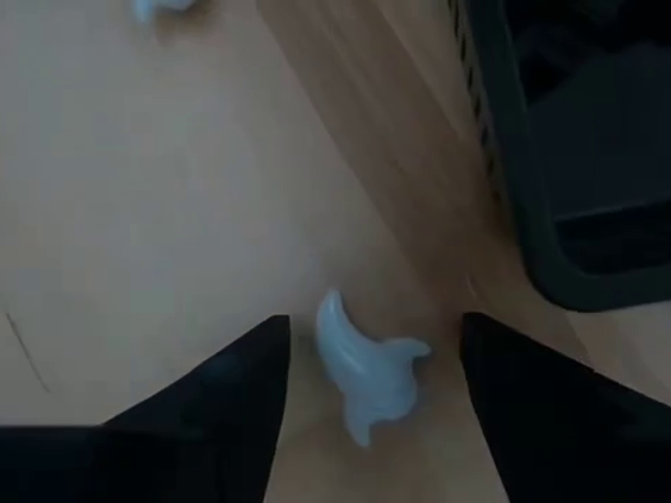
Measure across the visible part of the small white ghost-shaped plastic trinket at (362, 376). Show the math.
Real size: about 2.6 cm
Edges: (318, 350), (413, 406)
Size in the image = sqrt((413 - 318)^2 + (406 - 350)^2) = 110 px
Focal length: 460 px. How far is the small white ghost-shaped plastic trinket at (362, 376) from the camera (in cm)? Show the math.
Distance from the camera = focal length * real size / size in the image = 460 * 2.6 / 110 = 10.9 cm
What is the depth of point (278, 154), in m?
0.12
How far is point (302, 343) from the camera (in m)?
0.11
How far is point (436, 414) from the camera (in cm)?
10.8
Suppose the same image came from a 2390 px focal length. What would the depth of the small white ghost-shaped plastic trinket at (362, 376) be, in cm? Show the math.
Distance from the camera = focal length * real size / size in the image = 2390 * 2.6 / 110 = 56.5 cm
